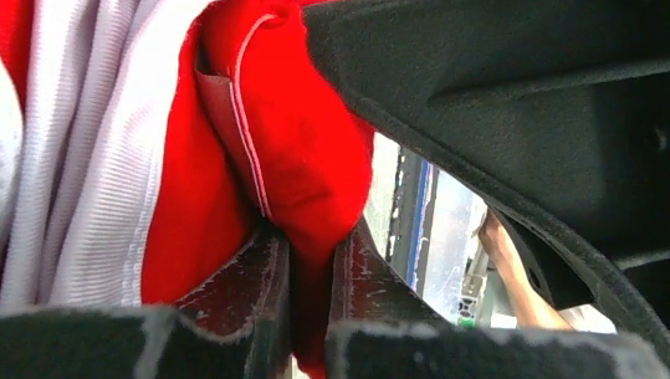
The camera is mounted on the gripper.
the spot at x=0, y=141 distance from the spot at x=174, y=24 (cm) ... 3.1
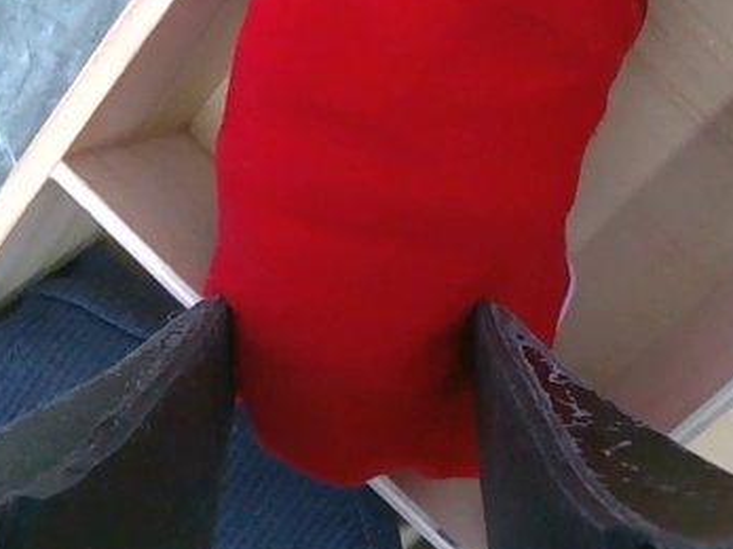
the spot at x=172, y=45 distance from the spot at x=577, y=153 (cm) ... 7.4
